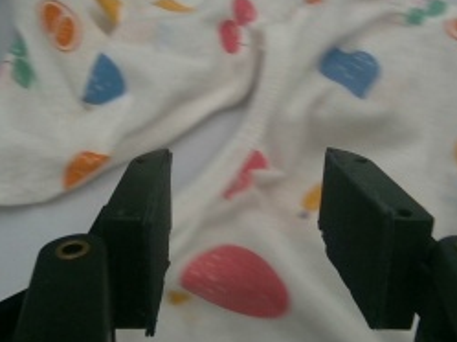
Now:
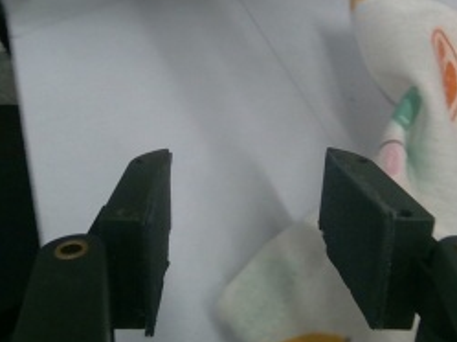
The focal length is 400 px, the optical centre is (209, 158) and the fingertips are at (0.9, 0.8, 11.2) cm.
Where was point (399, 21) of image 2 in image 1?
out of view
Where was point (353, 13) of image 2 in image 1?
[8, 2]
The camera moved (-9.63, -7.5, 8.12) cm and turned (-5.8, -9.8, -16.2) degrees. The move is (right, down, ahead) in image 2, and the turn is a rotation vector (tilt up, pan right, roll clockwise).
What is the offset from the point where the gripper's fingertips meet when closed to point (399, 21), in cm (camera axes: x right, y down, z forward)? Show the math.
Match in image 1: out of view, so can't triangulate
Depth ≈ 13.5 cm
Right of the camera = (x - centre x) * depth / focal length = (399 - 209) * 13.5 / 400 = 6.4 cm
Down from the camera = (y - centre y) * depth / focal length = (21 - 158) * 13.5 / 400 = -4.6 cm
Offset = (right, down, depth) - fingertips = (6.4, -4.6, 13.5) - (0.9, 0.8, 11.2) = (5.5, -5.4, 2.3) cm
Would the fingertips close on that exact spot? no
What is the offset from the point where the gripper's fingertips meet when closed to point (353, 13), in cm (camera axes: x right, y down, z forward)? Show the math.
Match in image 1: (8, 2)
Lens distortion: small
With the camera's turn undone = (8, 2) rotated by (5.8, 9.8, 16.2) degrees = (134, -76)
Disparity in x = 134 - 353 = -219 px
Pixels from centre = 134 - 209 = -75 px
Depth = (focal length * move right - pixels from centre * move ahead) / disparity = (400 * (-9.63) - (-75) * 8.12) / (-219) = (-3852 - (-609)) / (-219) = -3243 / (-219) = 14.8 cm
Right of the camera = (x - centre x) * depth / focal length = (353 - 209) * 14.8 / 400 = 5.3 cm
Down from the camera = (y - centre y) * depth / focal length = (13 - 158) * 14.8 / 400 = -5.4 cm
Offset = (right, down, depth) - fingertips = (5.3, -5.4, 14.8) - (0.9, 0.8, 11.2) = (4.4, -6.2, 3.6) cm
Would the fingertips close on that exact spot? no
